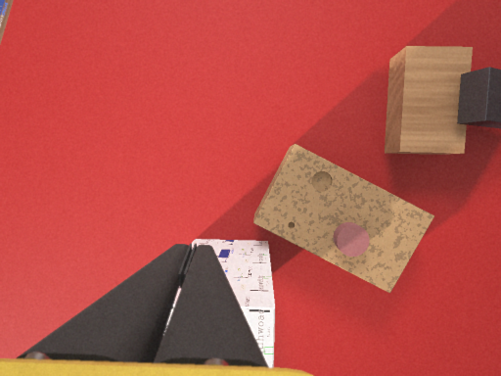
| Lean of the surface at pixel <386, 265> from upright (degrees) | 90 |
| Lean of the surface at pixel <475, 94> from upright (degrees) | 25 |
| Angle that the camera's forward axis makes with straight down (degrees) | 5 |
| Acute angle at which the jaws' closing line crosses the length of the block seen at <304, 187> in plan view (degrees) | 26 |
